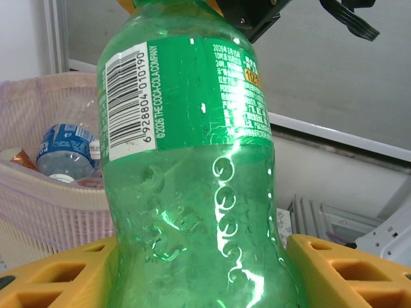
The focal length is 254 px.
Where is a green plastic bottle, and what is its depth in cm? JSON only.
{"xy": [193, 160], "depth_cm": 6.8}
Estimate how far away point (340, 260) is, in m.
0.070
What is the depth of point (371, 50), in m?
0.562
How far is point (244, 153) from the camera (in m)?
0.072
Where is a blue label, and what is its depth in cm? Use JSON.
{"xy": [60, 148], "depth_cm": 28.8}
